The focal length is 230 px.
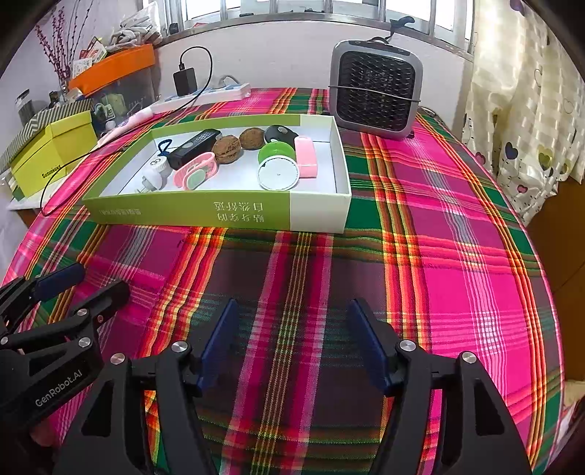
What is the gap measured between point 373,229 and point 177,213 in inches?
5.77

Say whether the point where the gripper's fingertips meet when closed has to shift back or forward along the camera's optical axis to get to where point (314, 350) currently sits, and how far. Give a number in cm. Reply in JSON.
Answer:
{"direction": "back", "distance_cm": 2.0}

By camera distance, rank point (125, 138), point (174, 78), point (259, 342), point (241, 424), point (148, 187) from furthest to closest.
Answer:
point (174, 78), point (125, 138), point (148, 187), point (259, 342), point (241, 424)

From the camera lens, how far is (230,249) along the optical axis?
151mm

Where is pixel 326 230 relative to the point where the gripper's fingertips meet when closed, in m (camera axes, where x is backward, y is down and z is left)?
(-0.026, -0.046, -0.023)

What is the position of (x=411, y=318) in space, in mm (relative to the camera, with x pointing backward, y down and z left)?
(-117, 44, -73)

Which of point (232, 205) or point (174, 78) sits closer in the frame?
point (232, 205)

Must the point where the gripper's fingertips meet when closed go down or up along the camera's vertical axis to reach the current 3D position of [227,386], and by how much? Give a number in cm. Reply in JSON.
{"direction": "down", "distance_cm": 3.7}

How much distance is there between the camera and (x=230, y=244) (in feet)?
0.50

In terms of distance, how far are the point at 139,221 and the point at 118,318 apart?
8.5cm

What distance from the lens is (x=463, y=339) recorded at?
10.3cm

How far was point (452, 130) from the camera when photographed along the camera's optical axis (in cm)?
48.8

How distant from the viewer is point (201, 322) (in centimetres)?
11.8

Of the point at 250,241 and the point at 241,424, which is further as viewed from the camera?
the point at 250,241

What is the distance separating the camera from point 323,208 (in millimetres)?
140

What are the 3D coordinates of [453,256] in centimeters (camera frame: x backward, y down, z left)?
(-14.3, 0.9, -12.7)

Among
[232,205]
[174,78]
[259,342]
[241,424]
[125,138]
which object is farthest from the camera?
[174,78]

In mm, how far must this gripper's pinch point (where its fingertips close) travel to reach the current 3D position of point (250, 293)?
26

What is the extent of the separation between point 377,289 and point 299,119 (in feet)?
0.65

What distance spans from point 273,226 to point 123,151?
0.33 m

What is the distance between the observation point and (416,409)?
4.3cm

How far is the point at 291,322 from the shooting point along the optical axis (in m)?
0.12

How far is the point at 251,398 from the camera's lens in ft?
0.30

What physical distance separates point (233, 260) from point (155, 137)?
0.761 ft

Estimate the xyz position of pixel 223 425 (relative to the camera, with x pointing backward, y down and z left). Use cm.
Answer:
(-8.2, 9.0, 3.4)

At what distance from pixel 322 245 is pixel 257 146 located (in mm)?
143
